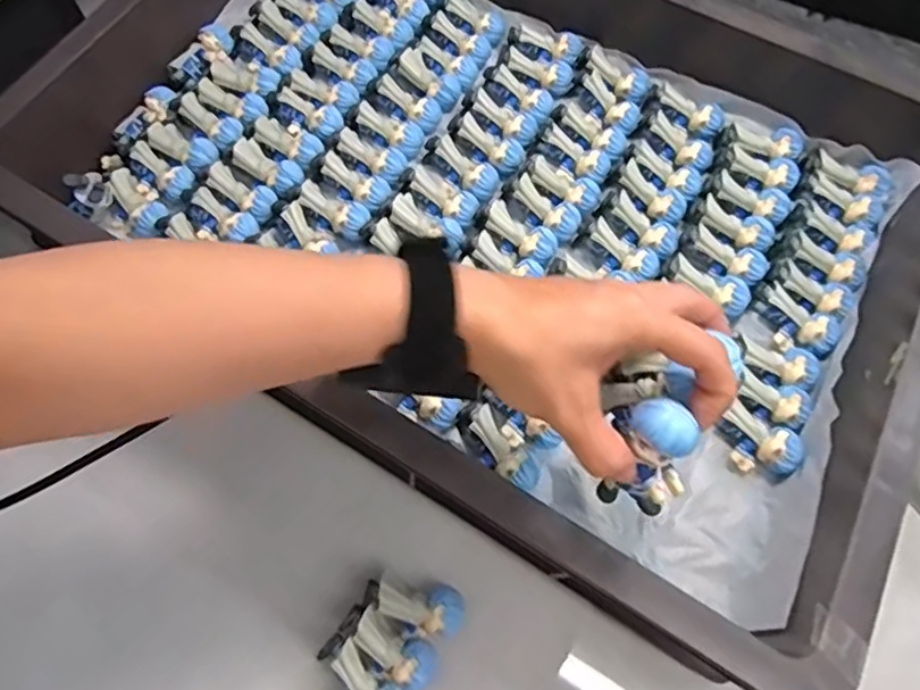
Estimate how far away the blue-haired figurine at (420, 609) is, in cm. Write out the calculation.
Edge pixels: (365, 591), (463, 620)
Physical size ~ 6.3 cm
Size in the image = sqrt((463 - 365)**2 + (620 - 591)**2) = 102 px
Focal length ~ 690 px
Distance = focal length * physical size / size in the image = 690 * 6.3 / 102 = 42.6 cm
